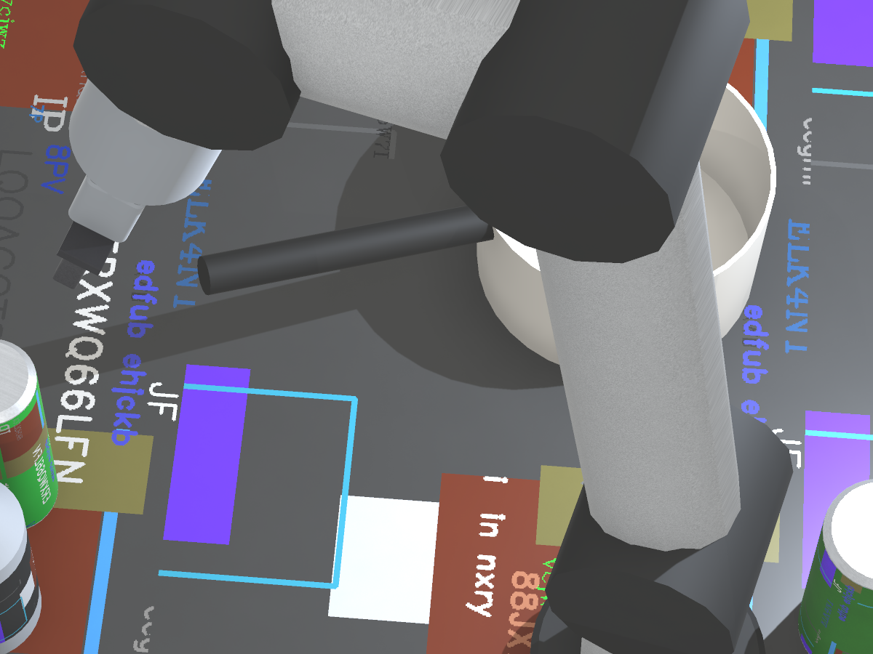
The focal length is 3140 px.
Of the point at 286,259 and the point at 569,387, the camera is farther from the point at 286,259.
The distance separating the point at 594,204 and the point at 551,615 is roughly 0.51 meters.
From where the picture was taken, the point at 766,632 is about 1.74 meters away.
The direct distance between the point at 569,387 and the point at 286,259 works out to 0.34 meters.
